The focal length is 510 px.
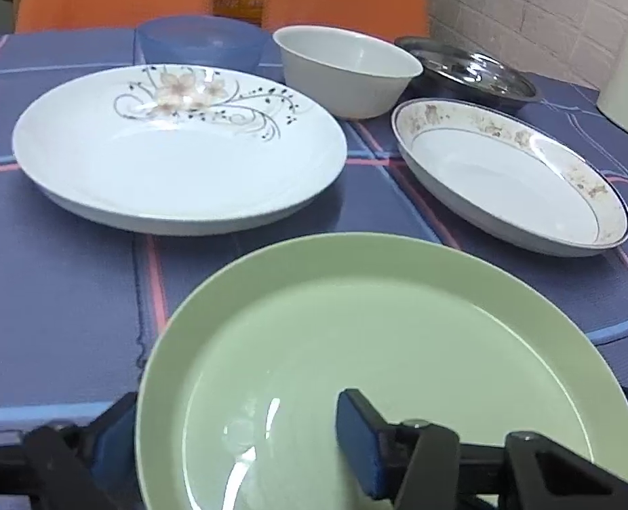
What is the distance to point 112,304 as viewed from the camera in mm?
190

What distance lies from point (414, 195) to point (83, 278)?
19.6cm

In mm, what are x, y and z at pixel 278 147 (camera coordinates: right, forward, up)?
(-21, 301, 65)

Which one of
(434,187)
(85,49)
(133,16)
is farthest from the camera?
(133,16)

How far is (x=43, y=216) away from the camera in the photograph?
22.2 centimetres

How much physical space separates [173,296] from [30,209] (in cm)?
9.7

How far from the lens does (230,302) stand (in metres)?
0.172

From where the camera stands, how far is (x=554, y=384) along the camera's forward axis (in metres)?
0.182

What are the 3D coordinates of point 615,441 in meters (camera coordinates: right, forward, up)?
(0.113, 0.153, -0.067)

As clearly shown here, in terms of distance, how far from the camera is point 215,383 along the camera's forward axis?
15.5 cm

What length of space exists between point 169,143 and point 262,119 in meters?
0.063

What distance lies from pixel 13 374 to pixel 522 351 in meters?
0.197

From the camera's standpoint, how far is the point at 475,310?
204mm

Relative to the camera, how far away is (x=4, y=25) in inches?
45.75

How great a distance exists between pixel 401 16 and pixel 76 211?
3.207 ft

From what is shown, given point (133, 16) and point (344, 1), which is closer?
point (133, 16)

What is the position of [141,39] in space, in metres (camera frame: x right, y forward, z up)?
(-0.125, 0.336, 0.162)

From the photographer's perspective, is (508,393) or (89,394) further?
(508,393)

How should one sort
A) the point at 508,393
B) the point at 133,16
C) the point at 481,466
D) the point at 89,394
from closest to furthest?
the point at 481,466 → the point at 89,394 → the point at 508,393 → the point at 133,16

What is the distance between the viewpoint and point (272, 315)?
0.594ft

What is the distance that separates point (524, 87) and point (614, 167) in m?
0.127

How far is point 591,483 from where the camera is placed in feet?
0.249

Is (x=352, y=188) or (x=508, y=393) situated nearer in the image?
(x=508, y=393)
